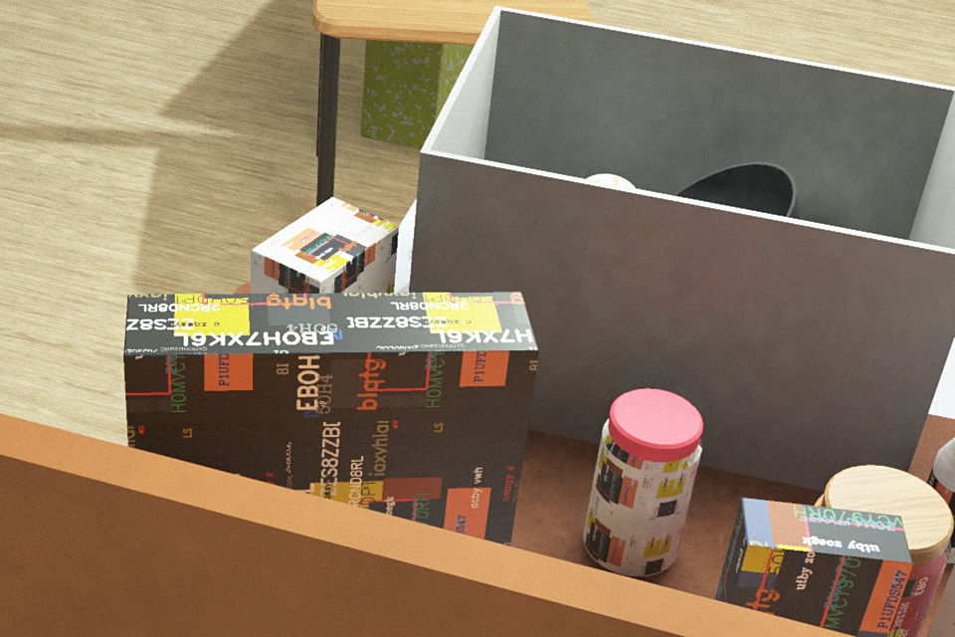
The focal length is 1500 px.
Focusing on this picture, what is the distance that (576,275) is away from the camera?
1.060m

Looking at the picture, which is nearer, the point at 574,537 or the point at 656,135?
the point at 574,537

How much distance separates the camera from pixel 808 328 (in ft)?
3.426

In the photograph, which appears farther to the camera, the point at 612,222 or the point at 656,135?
the point at 656,135

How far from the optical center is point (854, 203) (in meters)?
1.266

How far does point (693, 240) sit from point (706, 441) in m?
0.173

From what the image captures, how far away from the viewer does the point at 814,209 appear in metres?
1.277

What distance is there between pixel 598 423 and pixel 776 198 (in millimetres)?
223

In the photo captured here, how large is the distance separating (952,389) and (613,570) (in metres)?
0.388

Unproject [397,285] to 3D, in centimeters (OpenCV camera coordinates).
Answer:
(-6.8, -2.9, 128.7)

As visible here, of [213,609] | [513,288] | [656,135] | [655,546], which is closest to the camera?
[213,609]

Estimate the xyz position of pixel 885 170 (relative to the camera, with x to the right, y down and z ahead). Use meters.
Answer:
(0.337, -0.122, 1.243)

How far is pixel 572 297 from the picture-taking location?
107.1 centimetres

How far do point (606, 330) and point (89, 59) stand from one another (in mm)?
2260

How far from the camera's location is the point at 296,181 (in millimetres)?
2771

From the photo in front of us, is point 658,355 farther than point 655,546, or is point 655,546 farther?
point 658,355

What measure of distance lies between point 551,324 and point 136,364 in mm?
431

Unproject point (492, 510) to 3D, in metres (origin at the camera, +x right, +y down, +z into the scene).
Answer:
(0.008, 0.103, 0.805)

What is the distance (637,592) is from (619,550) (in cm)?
50.8

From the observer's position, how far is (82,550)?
0.550 meters

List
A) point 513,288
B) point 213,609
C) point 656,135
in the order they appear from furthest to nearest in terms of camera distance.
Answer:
point 656,135 > point 513,288 > point 213,609

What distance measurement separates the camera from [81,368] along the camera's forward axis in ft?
7.446

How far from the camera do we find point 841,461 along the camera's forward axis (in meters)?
1.101
